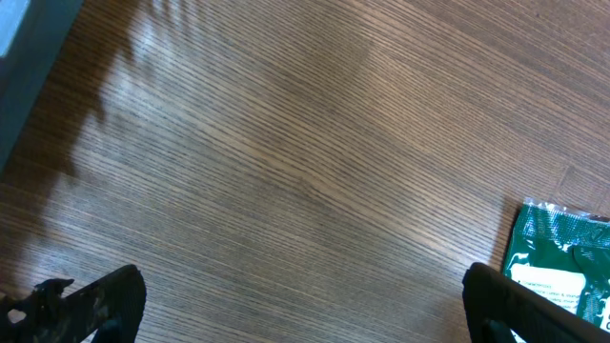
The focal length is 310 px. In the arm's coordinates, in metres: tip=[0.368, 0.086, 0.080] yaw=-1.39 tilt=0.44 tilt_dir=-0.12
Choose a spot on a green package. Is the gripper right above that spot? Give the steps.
Green package: pixel (558, 253)
Spot straight below the gripper: (282, 221)
Offset right in the image ≈ 0.194 m
Offset up in the image ≈ -0.027 m
Image right, in the arm's axes = (cos(yaw), sin(yaw)) = (cos(-1.39), sin(-1.39)) = (0.180, -0.984)
Image up, in the arm's axes = (-sin(yaw), cos(yaw)) = (0.984, 0.180)
Move = offset right · image right + offset up · image up = 0.194 · (0.180, -0.984) + (-0.027) · (0.984, 0.180) = (0.008, -0.196) m
New position = tip + move = (0.368, 0.086) + (0.008, -0.196) = (0.376, -0.110) m
Distance to move = √(0.008² + (-0.196)²) = 0.196 m
Lined up (within 0.02 m)? 0.196 ≥ 0.02, so no
